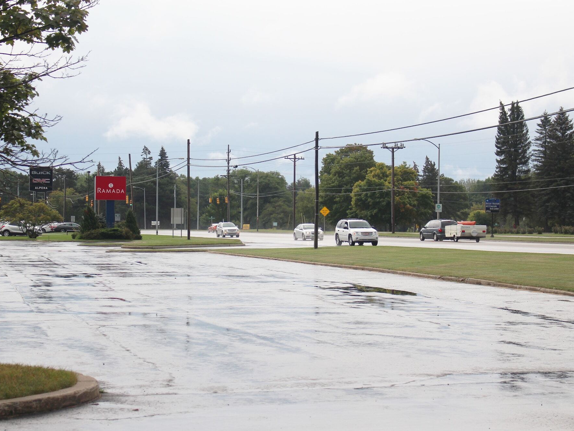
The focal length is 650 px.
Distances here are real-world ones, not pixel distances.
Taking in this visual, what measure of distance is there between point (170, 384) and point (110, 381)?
71 cm

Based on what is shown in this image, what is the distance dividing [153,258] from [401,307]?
21.7 metres

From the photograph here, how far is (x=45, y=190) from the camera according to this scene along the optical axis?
131 ft

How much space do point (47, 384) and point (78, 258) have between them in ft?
95.7

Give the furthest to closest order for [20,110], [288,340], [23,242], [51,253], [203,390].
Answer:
[23,242]
[51,253]
[288,340]
[20,110]
[203,390]

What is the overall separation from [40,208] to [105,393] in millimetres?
66526

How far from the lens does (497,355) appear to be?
926 cm

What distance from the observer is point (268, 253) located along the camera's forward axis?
3755 centimetres

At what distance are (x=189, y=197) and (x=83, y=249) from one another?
16.7 metres

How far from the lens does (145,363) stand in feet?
27.7

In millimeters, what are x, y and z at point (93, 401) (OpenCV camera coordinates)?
(-1995, 1912, 6690)

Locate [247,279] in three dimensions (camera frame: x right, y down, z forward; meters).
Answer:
(-1.32, 2.13, 21.73)

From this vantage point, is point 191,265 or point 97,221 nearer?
point 191,265

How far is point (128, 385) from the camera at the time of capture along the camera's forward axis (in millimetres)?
7326

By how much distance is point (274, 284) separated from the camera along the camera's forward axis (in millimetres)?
20168

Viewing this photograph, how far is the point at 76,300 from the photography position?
15452 mm

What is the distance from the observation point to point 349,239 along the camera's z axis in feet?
158

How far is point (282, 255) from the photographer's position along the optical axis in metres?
35.3

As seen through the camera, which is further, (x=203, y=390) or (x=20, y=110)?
(x=20, y=110)

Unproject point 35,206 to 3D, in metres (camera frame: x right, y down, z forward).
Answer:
(-26.28, -0.91, 67.87)

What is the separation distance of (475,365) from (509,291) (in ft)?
34.8

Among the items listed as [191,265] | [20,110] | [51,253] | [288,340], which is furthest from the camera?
[51,253]
